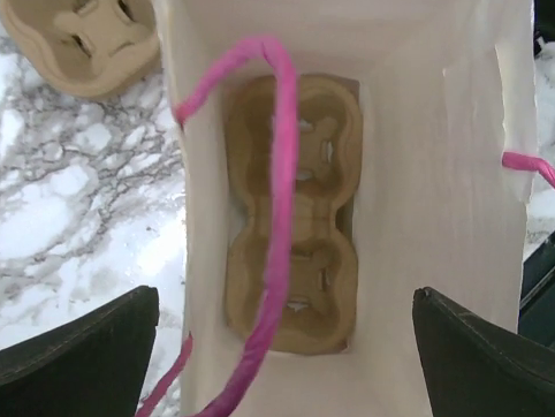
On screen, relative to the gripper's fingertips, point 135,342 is lower.
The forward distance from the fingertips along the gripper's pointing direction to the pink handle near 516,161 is 3.3 centimetres.
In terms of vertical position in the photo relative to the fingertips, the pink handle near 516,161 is further up.
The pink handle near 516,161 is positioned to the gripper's right.
